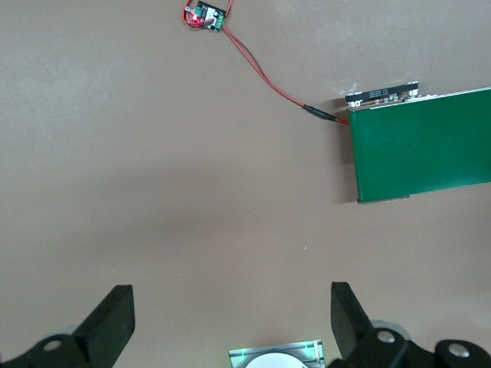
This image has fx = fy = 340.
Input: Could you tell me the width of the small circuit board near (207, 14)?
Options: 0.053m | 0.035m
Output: 0.035m
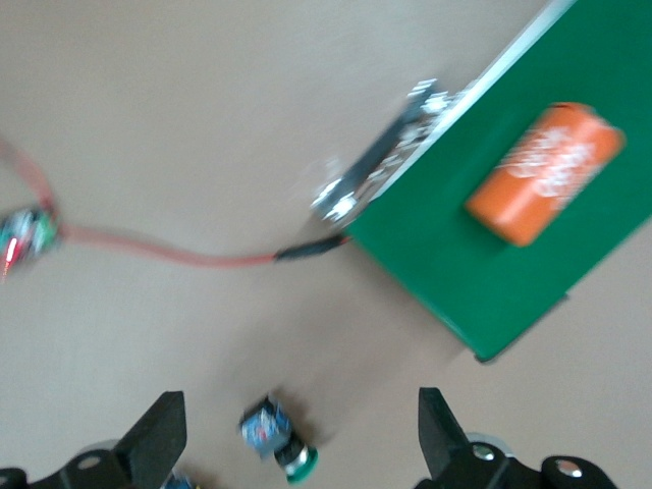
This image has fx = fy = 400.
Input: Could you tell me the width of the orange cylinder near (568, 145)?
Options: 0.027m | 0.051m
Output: 0.051m
